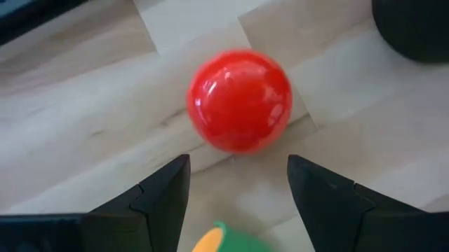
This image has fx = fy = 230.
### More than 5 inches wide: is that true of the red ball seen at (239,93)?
nope

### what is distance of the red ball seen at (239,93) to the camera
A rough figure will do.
0.11 metres

